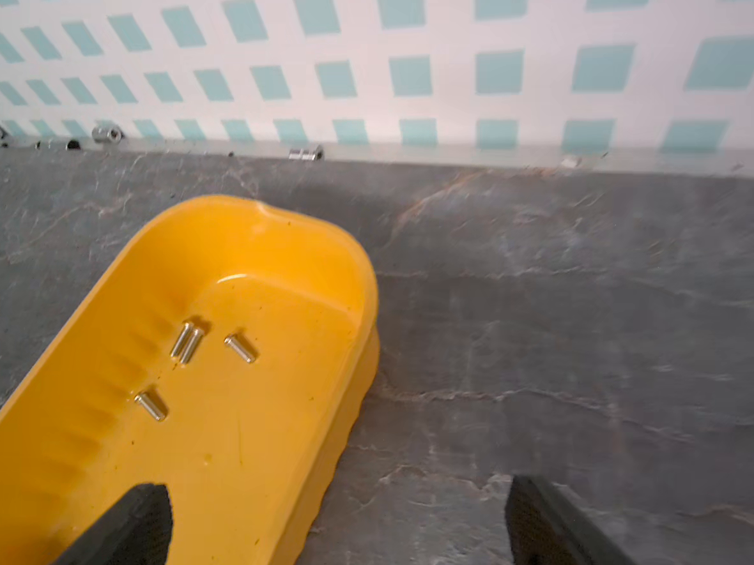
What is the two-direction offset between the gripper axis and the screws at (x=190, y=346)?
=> Go 10.1 centimeters to the left and 8.3 centimeters down.
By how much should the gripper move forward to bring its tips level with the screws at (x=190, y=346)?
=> The screws at (x=190, y=346) is 17.3 centimeters ahead.
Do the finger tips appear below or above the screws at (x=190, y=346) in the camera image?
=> In the camera image, the finger tips are below the screws at (x=190, y=346).
